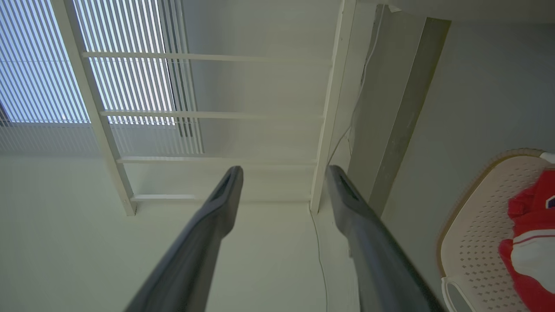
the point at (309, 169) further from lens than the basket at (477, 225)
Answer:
yes
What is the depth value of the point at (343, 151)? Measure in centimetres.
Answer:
100.8 cm
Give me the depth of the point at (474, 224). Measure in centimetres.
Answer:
34.7 cm
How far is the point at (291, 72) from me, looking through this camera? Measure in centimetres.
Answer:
88.9 cm
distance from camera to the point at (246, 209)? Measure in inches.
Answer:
37.1 in
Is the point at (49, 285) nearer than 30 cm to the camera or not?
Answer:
no
